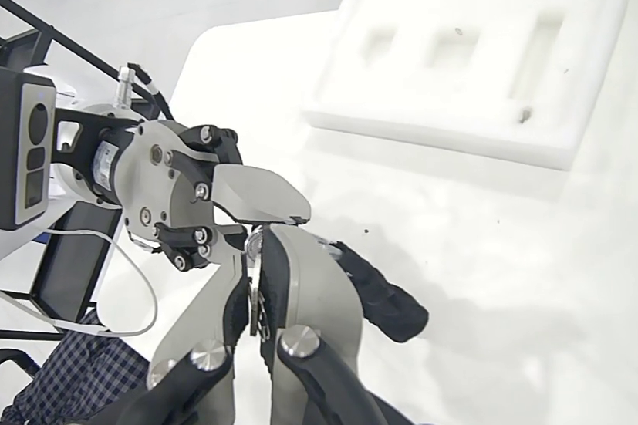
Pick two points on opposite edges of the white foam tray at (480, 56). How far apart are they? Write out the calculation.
Physical size ≈ 30.5 cm
Opposite edges: (337, 19), (606, 66)
Size in pixels = sqrt((606 - 337)^2 + (66 - 19)^2) = 273 px
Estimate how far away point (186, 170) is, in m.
0.196
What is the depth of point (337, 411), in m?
0.071
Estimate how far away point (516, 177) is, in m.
0.357
